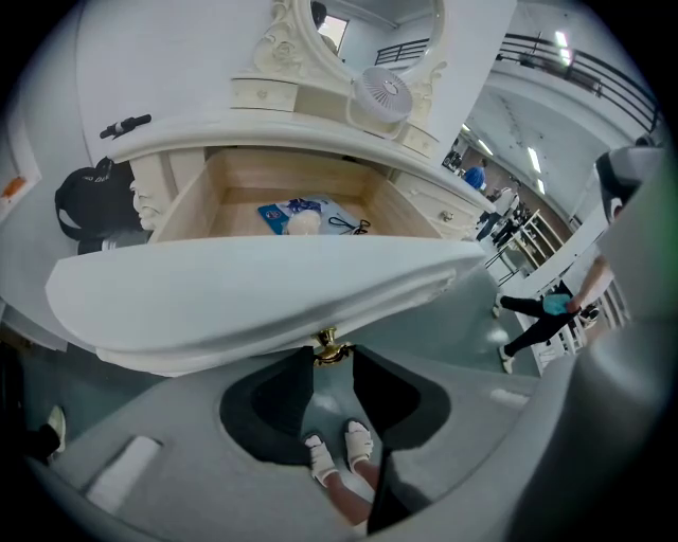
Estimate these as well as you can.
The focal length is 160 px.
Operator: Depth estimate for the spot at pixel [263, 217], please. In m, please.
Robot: 0.229m
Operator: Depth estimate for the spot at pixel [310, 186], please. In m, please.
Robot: 0.300m
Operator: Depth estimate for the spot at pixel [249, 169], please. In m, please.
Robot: 0.232m
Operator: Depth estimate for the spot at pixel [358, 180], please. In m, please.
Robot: 0.315m
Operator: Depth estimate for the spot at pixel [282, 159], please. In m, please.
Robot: 0.238m
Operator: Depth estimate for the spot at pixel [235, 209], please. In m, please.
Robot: 0.227m
